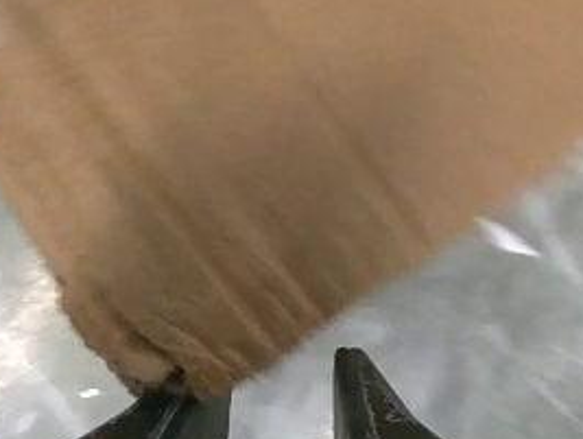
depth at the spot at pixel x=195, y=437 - 11 cm
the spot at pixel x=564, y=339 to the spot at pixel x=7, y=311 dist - 19 cm
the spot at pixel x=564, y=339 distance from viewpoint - 30 cm
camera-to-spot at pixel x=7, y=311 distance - 28 cm
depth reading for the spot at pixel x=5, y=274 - 28 cm
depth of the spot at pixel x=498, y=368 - 30 cm
